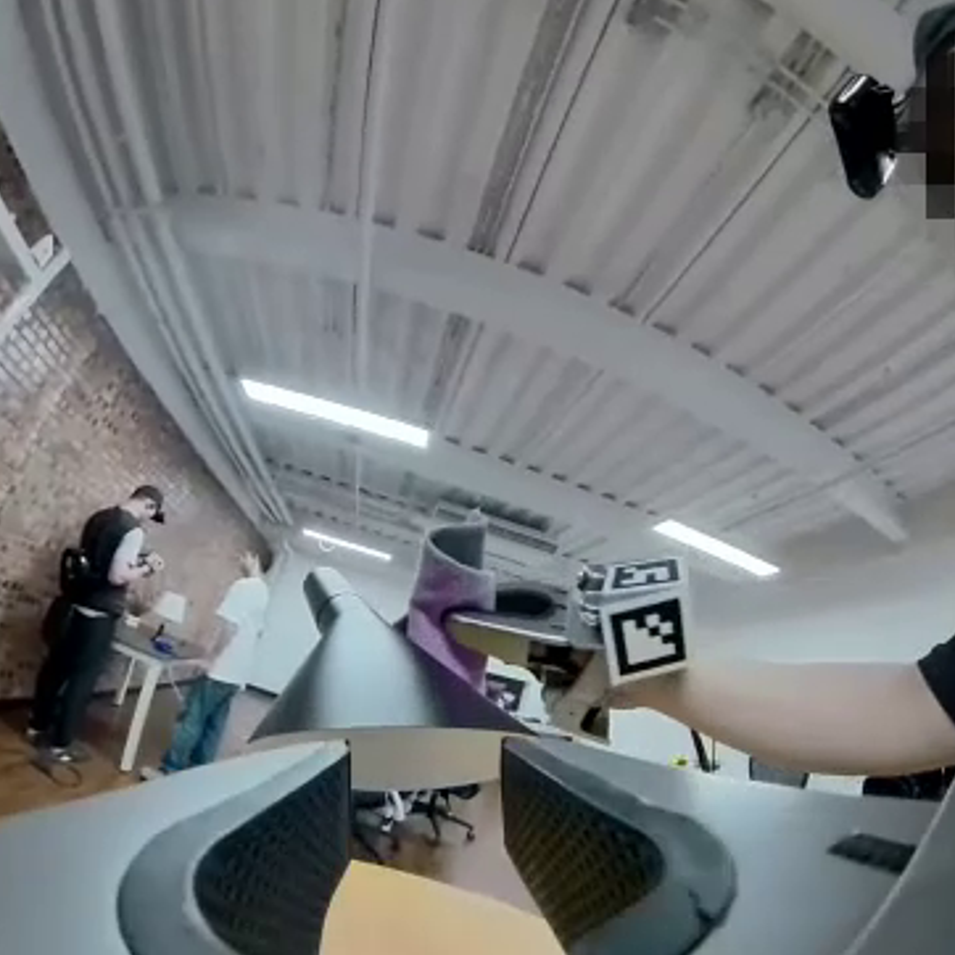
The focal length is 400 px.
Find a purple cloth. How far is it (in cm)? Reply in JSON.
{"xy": [449, 581], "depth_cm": 30.6}
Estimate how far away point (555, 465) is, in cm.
321.5
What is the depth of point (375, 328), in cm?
231.1
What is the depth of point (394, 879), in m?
0.590
